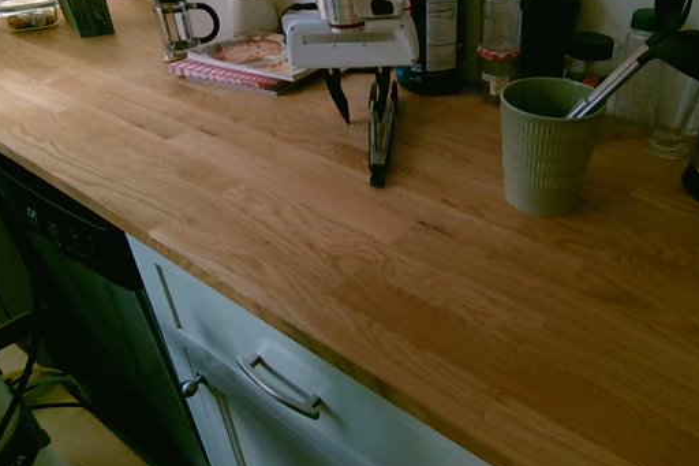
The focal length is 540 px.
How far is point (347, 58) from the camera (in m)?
0.807
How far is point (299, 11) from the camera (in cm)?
79.3
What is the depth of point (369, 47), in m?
0.794
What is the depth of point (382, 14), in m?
0.752
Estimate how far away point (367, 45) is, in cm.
79.3
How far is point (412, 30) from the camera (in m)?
0.781
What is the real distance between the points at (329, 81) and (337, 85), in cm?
1.4
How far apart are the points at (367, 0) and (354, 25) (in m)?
0.045
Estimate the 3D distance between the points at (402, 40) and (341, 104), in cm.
15.0
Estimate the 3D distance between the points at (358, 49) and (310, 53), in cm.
7.5
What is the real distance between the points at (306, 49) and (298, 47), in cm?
1.3
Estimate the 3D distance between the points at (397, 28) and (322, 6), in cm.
10.9
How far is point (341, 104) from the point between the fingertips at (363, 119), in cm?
4.5
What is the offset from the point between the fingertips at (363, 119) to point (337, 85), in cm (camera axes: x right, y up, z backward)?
-3.6, 4.9, 3.9
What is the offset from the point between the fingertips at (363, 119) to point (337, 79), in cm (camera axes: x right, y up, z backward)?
-3.5, 5.7, 4.4
